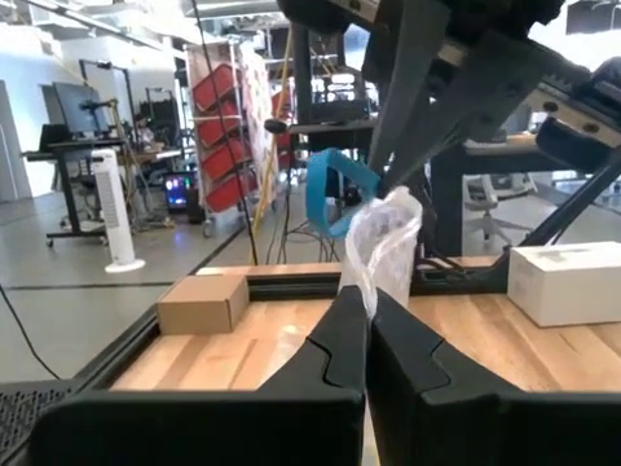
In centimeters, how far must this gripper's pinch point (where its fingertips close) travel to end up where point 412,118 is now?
9.3

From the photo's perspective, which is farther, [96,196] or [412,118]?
[96,196]

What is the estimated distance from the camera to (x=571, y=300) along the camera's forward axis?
52.1 cm

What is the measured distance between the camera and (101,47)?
16.070 feet

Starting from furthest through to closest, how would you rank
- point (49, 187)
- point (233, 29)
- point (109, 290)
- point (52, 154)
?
point (49, 187), point (233, 29), point (52, 154), point (109, 290)

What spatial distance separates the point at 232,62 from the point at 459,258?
325.8 centimetres

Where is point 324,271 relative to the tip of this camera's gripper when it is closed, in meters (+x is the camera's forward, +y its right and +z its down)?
(0.664, 0.012, 0.050)

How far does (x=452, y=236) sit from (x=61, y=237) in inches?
164.38

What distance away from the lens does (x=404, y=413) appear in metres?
0.067

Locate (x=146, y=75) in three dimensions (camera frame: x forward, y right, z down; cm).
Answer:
(502.7, -193.8, -186.5)

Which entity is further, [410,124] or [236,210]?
[236,210]

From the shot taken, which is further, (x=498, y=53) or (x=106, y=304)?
(x=106, y=304)

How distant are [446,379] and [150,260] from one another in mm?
3692

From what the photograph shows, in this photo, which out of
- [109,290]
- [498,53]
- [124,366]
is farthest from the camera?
[109,290]

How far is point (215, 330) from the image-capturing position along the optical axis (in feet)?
1.942

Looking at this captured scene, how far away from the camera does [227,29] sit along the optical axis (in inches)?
188.68

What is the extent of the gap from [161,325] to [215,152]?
3307mm

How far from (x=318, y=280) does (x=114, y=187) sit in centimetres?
296.1

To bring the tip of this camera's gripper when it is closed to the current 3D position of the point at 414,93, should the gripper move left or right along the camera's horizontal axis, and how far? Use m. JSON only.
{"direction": "right", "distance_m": 0.028}

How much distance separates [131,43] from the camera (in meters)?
4.928

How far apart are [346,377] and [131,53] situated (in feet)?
18.778

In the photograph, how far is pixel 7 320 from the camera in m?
2.514

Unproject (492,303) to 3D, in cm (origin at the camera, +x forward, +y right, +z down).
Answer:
(61.3, 27.1, 10.5)

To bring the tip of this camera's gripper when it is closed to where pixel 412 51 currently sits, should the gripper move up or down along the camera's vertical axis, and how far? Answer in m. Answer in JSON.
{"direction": "up", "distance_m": 0.094}

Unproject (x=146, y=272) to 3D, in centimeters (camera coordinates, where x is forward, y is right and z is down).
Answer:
(320.2, -123.6, 29.9)

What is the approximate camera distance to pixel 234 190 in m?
3.807

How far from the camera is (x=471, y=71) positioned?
0.553 ft
